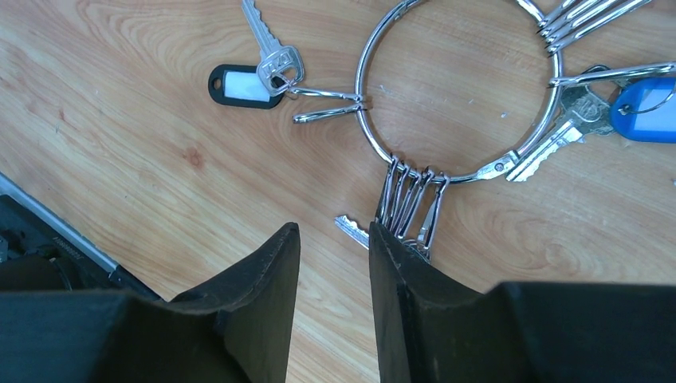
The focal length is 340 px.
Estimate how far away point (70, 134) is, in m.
0.257
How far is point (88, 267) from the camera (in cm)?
26.8
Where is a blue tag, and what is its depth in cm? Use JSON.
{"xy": [649, 127], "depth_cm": 11.9}
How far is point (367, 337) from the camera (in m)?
0.189
